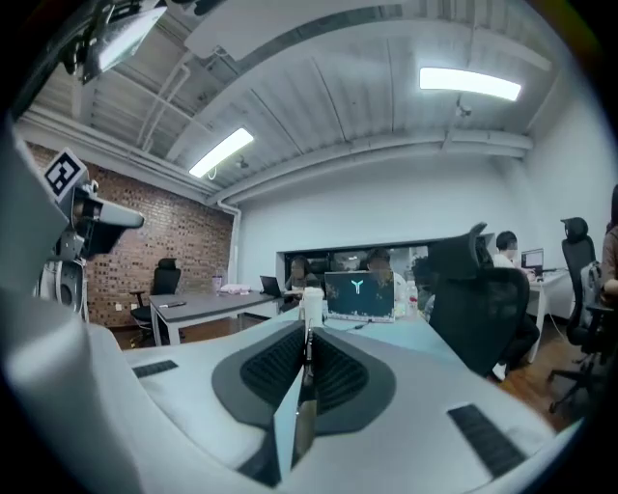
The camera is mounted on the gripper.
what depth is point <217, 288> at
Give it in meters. About 1.201 m.
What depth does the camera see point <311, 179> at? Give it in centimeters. About 236.3 cm.
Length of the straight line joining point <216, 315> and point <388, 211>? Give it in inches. About 84.6 in.
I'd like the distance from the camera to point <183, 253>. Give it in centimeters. About 199.0 cm.
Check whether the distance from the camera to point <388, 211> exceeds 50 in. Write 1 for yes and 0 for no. 1
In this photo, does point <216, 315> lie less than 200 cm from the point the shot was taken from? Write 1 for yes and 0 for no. 1
